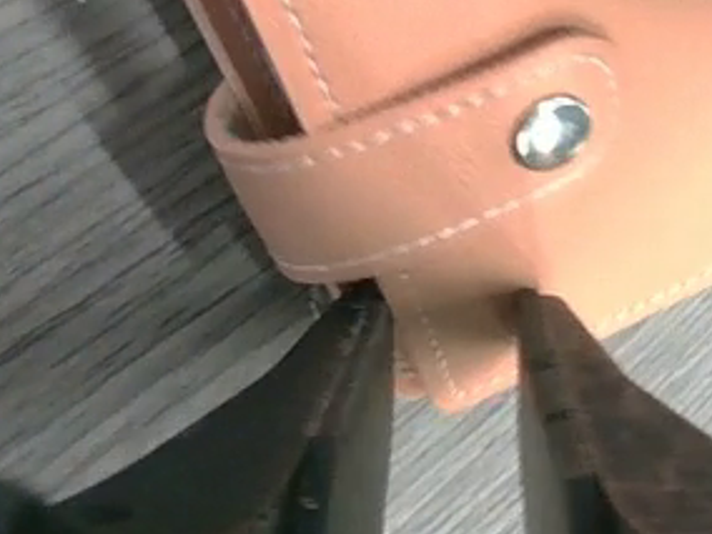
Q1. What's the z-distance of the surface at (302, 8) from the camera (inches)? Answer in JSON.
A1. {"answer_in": 4.4}

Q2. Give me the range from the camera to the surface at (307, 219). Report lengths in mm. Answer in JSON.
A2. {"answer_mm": 125}

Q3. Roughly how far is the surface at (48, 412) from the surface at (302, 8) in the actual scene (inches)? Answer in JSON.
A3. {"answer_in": 2.4}

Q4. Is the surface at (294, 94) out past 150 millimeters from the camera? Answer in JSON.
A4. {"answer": false}

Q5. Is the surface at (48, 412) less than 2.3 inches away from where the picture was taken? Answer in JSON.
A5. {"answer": false}

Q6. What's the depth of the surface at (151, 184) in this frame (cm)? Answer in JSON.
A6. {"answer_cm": 13.5}

